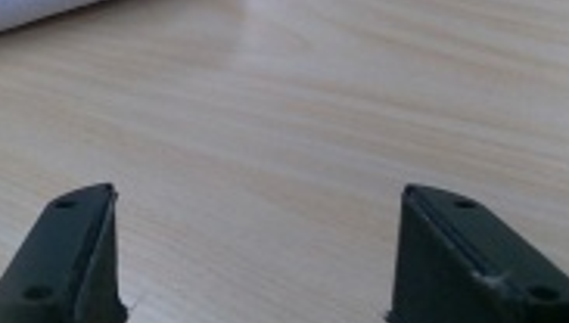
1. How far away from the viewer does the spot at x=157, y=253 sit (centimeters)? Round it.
About 17cm from the camera.
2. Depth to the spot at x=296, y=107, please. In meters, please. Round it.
It's roughly 0.20m from the lens.
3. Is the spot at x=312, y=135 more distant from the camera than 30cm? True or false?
False.
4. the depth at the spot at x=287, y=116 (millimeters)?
The depth is 198mm.
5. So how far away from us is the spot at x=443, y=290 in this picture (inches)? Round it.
About 3in.
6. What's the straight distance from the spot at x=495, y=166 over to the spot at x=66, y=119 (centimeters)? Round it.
About 12cm.
